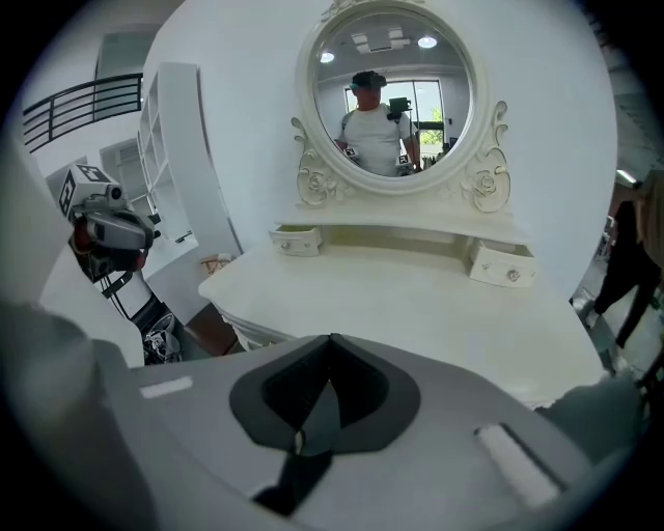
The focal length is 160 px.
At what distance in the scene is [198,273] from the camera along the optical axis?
2.687 ft

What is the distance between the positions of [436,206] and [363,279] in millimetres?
316

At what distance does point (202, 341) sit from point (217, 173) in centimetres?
100.4

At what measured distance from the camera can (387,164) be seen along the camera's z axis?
423mm

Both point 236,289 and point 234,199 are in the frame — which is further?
point 234,199

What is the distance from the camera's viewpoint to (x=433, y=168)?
34.7 cm

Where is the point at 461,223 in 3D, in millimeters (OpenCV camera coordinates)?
(326, -99, 327)

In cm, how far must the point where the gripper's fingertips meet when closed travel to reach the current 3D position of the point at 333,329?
15.4

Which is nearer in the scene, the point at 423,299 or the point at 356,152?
the point at 423,299

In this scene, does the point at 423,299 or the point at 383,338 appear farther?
the point at 423,299

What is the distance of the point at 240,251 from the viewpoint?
3.583 ft

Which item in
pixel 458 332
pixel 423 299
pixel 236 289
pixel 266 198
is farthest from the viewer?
pixel 266 198

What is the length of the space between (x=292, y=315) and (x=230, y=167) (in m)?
0.933

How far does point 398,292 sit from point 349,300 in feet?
0.331

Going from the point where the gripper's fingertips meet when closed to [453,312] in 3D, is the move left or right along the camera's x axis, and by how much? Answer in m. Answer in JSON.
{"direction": "right", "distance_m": 0.222}

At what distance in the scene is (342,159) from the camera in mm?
442

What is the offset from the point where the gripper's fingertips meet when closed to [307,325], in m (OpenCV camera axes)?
(-0.037, 0.057, 0.155)

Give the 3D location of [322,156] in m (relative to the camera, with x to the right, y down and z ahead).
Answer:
(-0.034, -0.349, 0.456)

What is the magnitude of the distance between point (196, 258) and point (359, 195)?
101.0 centimetres

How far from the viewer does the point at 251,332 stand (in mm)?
315

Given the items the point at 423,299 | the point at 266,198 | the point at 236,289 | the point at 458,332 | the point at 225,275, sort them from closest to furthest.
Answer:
the point at 458,332
the point at 423,299
the point at 236,289
the point at 225,275
the point at 266,198

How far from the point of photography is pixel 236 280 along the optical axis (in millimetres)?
410

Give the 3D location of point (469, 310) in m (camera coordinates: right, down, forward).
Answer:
(0.248, 0.087, 0.224)

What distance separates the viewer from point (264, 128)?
52.3 centimetres

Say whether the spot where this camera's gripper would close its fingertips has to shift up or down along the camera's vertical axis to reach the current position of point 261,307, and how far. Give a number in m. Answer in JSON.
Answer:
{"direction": "down", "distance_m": 0.043}

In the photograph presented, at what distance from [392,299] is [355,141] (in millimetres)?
482

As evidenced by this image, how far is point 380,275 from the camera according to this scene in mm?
352
